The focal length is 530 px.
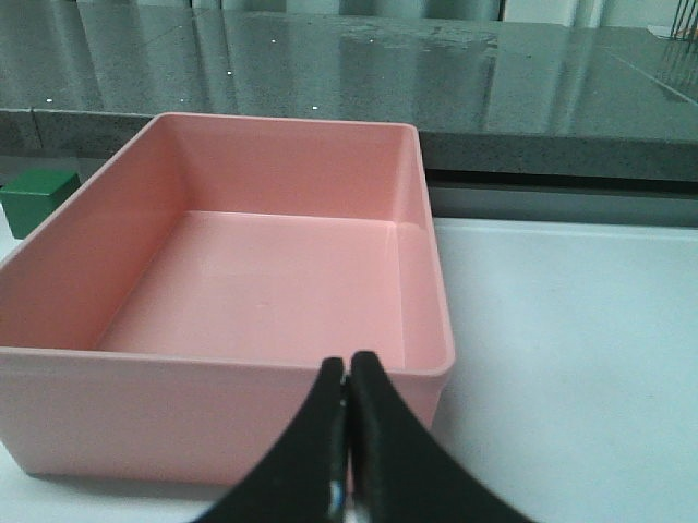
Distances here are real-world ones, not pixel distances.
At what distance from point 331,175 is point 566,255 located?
0.232 m

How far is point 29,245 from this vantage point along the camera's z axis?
305 millimetres

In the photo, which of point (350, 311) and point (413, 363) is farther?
point (350, 311)

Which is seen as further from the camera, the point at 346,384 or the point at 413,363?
the point at 413,363

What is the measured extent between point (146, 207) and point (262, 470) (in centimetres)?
41.5

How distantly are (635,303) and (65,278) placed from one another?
421mm

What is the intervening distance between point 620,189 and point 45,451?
1.699 ft

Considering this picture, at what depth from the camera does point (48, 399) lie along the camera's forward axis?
0.840 feet

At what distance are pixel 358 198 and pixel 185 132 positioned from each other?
171 millimetres

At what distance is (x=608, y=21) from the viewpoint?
938mm

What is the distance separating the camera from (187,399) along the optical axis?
0.250 m

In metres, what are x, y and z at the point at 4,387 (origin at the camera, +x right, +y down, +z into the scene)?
(-0.164, 0.065, 0.254)

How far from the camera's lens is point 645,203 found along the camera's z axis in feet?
1.742

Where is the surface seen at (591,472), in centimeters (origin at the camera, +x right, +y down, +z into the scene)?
(13.3, 12.4, 30.1)

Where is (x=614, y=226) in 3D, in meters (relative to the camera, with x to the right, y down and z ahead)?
(0.266, -0.025, 0.547)

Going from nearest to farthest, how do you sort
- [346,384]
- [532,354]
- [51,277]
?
[346,384] → [51,277] → [532,354]

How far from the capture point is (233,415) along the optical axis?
0.837ft

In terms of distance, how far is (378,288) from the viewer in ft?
1.434

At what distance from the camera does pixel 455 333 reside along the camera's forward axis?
0.397 meters

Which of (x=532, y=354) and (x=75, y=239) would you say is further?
(x=532, y=354)

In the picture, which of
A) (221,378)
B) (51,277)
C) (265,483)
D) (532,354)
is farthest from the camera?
(532,354)

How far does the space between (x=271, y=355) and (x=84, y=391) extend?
0.134 m

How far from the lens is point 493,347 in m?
0.388
